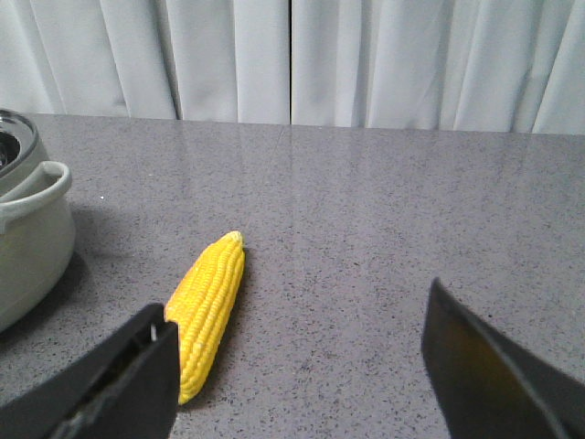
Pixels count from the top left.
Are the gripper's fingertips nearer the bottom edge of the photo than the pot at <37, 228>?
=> Yes.
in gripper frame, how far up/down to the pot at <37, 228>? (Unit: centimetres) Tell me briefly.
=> The gripper should go 7.2 centimeters down.
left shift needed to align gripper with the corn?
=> yes
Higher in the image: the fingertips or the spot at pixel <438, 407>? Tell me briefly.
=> In the image, the fingertips appear higher than the spot at pixel <438, 407>.
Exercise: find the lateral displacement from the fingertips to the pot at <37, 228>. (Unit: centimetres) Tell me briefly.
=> That's 20.7 centimeters to the left.
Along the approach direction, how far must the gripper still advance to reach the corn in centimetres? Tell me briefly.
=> Close to 19.6 centimeters.
